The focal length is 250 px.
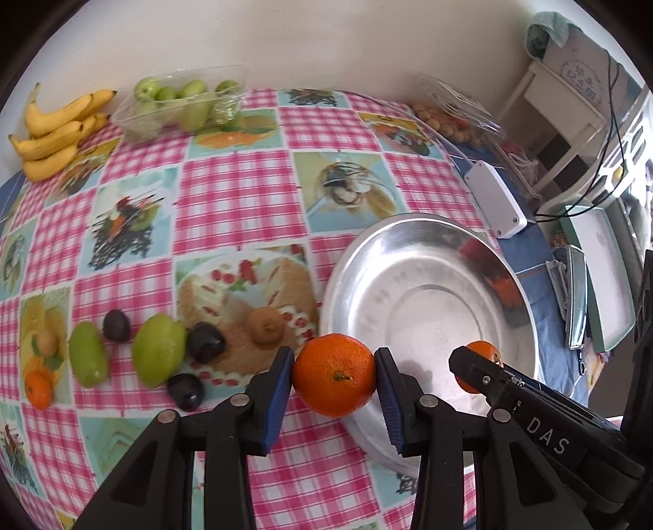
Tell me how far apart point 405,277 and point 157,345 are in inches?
8.11

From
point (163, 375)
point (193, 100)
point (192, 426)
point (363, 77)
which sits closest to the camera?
point (192, 426)

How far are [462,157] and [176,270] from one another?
440mm

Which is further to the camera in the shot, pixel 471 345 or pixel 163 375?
pixel 471 345

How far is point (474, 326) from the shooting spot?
222 mm

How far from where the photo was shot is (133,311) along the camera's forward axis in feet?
0.514

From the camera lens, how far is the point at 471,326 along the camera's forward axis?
0.724 ft

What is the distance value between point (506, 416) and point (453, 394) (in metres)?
0.149

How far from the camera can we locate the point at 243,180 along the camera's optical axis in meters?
0.225

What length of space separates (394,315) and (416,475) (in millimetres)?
131

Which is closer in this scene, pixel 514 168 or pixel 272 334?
pixel 272 334

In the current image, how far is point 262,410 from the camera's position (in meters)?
0.074

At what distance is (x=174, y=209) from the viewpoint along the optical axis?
0.197 m

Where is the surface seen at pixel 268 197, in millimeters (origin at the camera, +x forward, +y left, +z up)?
(224, 60, 86)

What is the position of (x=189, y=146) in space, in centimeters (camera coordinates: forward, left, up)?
(22.7, 16.7, 16.7)

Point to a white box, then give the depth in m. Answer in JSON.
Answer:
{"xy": [495, 200], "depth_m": 0.275}

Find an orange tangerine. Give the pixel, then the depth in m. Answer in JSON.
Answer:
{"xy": [334, 381], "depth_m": 0.098}

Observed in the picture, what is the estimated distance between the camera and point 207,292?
178 millimetres

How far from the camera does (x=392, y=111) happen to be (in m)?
0.356

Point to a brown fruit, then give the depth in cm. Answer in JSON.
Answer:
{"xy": [264, 325], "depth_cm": 15.8}
